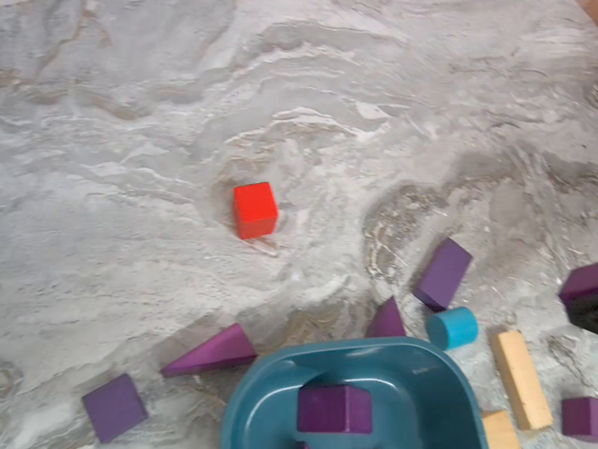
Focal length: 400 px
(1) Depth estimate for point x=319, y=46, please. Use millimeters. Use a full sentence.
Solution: The camera is separated from point x=319, y=46 by 434 millimetres.
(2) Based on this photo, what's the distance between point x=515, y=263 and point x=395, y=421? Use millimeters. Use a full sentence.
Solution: The distance separating point x=515, y=263 and point x=395, y=421 is roughly 192 millimetres.
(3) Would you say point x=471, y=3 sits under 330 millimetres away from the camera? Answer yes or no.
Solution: No
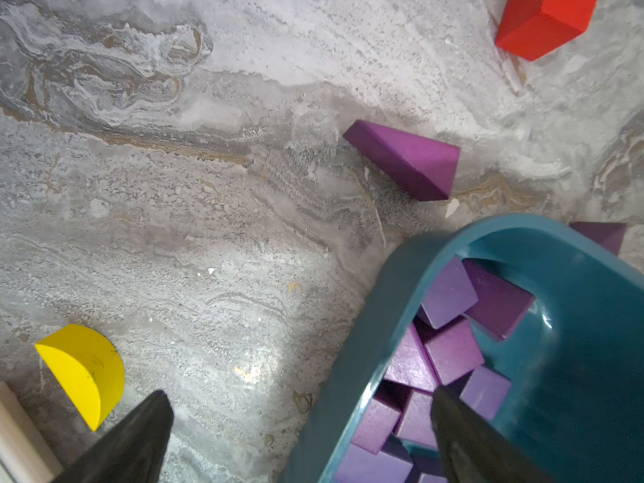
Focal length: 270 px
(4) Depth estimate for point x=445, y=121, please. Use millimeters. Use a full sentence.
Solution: The camera is separated from point x=445, y=121 by 176 millimetres.
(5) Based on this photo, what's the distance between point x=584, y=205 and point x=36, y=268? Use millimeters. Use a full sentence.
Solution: The distance separating point x=584, y=205 and point x=36, y=268 is roughly 347 millimetres.
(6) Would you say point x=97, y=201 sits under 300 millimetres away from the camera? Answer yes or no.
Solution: Yes
